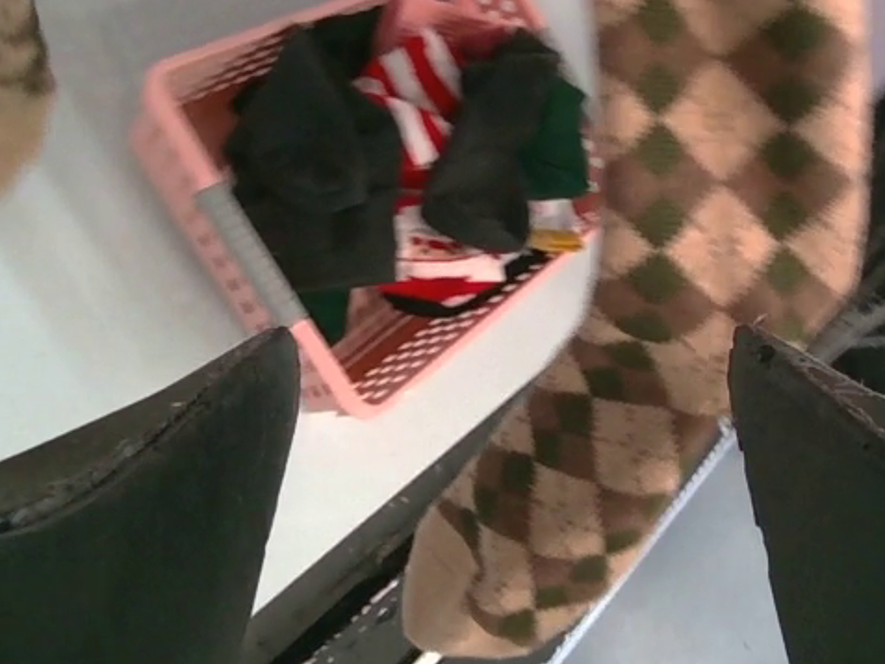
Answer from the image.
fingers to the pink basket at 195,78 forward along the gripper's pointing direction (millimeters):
262
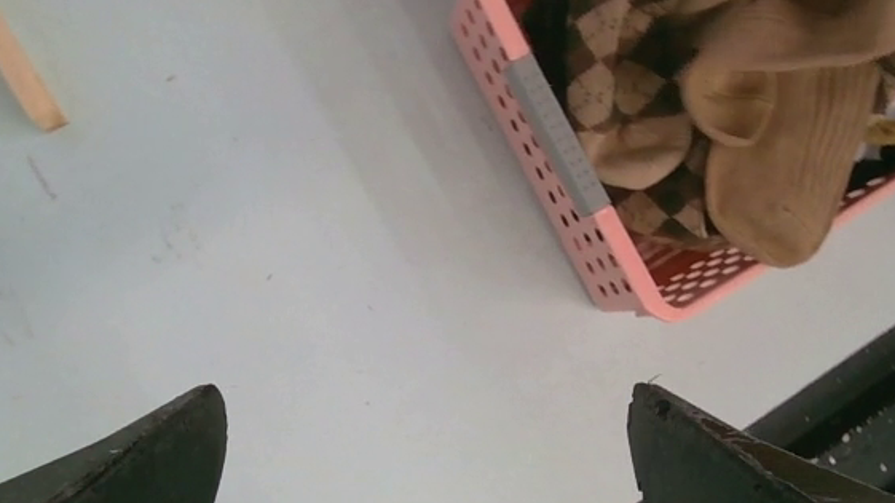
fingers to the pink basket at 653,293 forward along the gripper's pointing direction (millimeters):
131
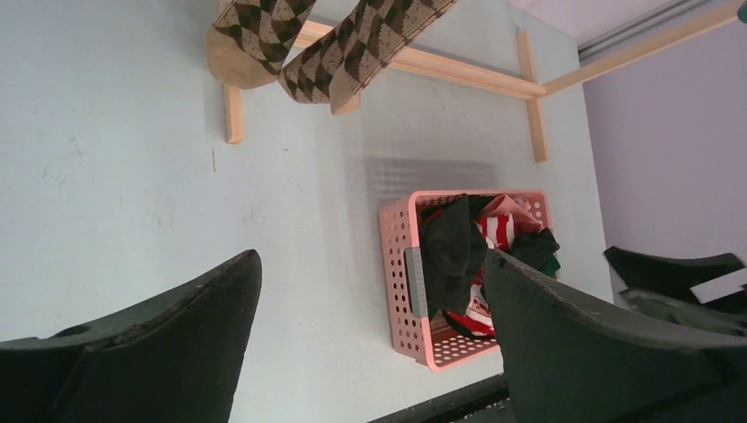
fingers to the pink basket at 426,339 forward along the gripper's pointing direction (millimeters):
80
